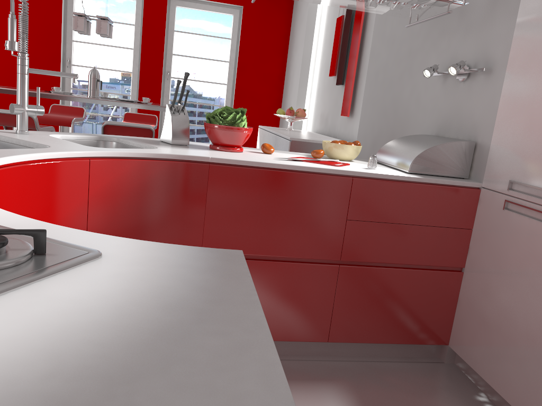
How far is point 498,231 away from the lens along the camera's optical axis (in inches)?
76.7

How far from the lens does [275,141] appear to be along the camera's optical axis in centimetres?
445

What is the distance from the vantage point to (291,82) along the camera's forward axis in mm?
6187

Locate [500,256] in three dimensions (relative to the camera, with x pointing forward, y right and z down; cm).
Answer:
(192, 94, 22)

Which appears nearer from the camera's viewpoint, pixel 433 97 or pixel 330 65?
pixel 433 97

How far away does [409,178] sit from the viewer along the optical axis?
2015mm

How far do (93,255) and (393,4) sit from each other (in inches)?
78.7

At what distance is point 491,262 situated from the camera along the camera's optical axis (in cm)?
198

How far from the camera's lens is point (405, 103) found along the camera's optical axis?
2.88 meters

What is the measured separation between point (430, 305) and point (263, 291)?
788 millimetres

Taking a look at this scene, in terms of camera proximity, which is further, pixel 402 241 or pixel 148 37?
pixel 148 37

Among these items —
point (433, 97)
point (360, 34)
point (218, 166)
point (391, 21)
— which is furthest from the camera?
point (360, 34)

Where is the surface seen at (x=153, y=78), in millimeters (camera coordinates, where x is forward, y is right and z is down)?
(6373, -1599, -1692)

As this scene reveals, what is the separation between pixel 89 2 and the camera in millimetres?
6159

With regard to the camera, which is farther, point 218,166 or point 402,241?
point 402,241

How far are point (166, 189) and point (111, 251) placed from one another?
1213mm

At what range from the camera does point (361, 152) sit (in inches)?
139

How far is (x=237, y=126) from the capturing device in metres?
2.10

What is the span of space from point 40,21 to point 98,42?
72 centimetres

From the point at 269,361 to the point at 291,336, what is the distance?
5.70 ft

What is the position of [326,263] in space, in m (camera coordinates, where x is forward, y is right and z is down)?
(2.05, 0.24, 0.26)

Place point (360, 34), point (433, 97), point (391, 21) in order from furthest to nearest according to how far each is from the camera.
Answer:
point (360, 34) > point (391, 21) > point (433, 97)

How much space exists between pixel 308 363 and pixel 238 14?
5.53 m
